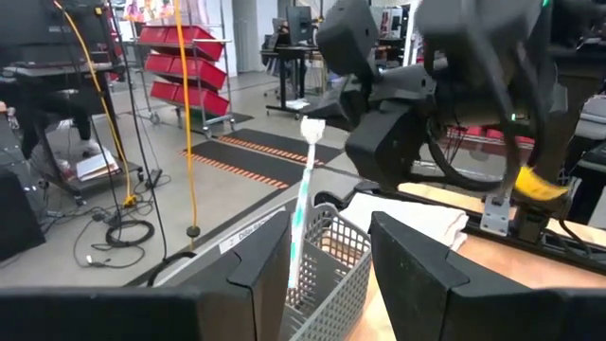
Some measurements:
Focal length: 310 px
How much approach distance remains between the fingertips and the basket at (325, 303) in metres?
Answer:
0.174 metres
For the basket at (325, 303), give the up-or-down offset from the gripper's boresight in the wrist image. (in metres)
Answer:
Down: 0.196 metres
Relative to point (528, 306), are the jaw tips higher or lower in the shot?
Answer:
Higher
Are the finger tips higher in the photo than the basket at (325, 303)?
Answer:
Yes
